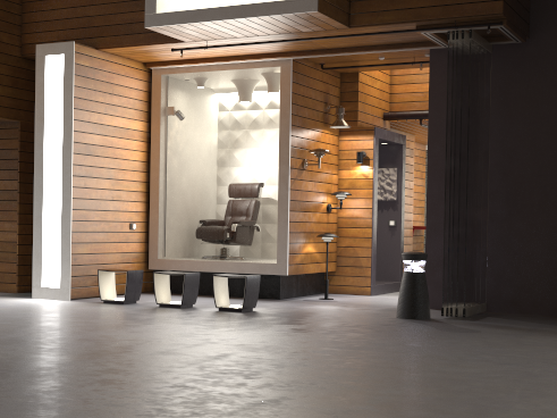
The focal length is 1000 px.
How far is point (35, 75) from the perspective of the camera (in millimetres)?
12039

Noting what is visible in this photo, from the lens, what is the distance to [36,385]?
18.3 feet

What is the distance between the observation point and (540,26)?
37.9 ft

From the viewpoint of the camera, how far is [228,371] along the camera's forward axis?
6370 millimetres

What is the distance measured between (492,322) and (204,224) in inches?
191

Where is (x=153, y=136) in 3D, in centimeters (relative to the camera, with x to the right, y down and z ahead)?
(-167, -96, 1337)

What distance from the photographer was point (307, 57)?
12421 mm

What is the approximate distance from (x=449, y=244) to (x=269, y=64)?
139 inches

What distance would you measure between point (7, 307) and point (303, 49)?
4679mm

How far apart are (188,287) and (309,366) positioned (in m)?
4.55

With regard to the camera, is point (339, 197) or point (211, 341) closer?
point (211, 341)

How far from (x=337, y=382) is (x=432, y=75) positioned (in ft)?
21.8

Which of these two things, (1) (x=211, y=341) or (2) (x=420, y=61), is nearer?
(1) (x=211, y=341)

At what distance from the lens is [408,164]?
17207mm

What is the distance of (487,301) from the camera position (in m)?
11.7

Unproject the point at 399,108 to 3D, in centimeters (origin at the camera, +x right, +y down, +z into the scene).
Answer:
(179, -149, 1528)

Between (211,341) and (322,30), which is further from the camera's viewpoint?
(322,30)

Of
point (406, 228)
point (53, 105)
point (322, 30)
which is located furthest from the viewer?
point (406, 228)

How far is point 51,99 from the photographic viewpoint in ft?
39.2

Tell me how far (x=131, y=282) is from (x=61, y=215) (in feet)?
4.11

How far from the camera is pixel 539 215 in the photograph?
11.5 m

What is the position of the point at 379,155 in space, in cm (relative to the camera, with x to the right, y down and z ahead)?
(149, -80, 1527)

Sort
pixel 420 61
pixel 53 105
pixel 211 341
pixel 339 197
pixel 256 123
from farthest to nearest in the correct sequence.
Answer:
pixel 256 123
pixel 339 197
pixel 420 61
pixel 53 105
pixel 211 341
